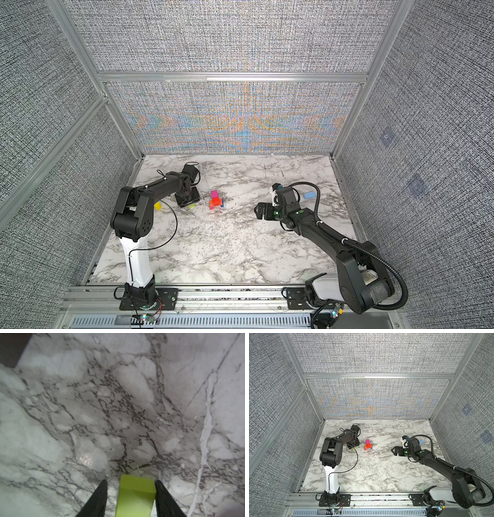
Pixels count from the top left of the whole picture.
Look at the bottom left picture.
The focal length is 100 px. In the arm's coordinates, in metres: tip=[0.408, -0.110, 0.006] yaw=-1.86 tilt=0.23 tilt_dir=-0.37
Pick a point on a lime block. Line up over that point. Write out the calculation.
Lime block: at (135, 497)
Where the gripper would land: (130, 486)
Gap right in the picture ≈ 0.004 m
Gap up in the picture ≈ 0.004 m
Picture right, in the arm's axes = (cos(yaw), sin(yaw)) = (cos(-1.86), sin(-1.86)) = (-0.285, -0.958)
Picture up, in the arm's axes = (-sin(yaw), cos(yaw)) = (0.958, -0.285)
Move = gap right × picture right + gap up × picture up = 0.004 × (-0.285, -0.958) + 0.004 × (0.958, -0.285) = (0.003, -0.005) m
New position = tip + move = (0.408, -0.110) + (0.003, -0.005) = (0.411, -0.115) m
Length of the move = √(0.003² + (-0.005)²) = 0.006 m
Lined up before moving (within 0.02 m)? 0.006 < 0.02, so yes
